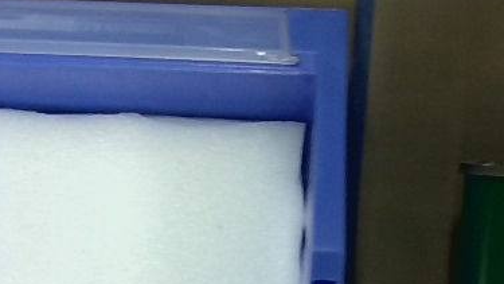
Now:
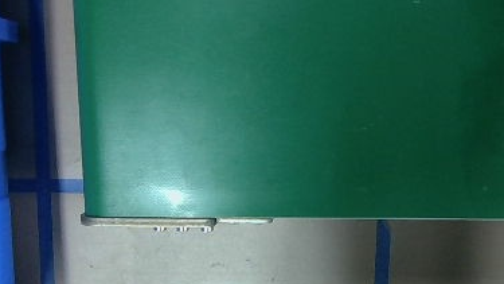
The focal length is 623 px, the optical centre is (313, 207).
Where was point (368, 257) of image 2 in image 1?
out of view
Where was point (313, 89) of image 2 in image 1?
out of view
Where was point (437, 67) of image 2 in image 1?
out of view
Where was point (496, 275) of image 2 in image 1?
out of view
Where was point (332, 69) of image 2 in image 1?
out of view
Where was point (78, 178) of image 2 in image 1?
out of view
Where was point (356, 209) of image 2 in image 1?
out of view
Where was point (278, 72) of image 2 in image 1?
out of view
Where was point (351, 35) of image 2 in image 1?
out of view
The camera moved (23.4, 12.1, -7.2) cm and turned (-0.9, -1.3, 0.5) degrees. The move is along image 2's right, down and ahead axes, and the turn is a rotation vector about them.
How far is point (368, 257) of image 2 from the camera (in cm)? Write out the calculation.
Match in image 1: out of view, so can't triangulate
Depth by eye ≈ 44.4 cm
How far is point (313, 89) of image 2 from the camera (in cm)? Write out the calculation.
Match in image 1: out of view, so can't triangulate
Depth by eye ≈ 35.7 cm
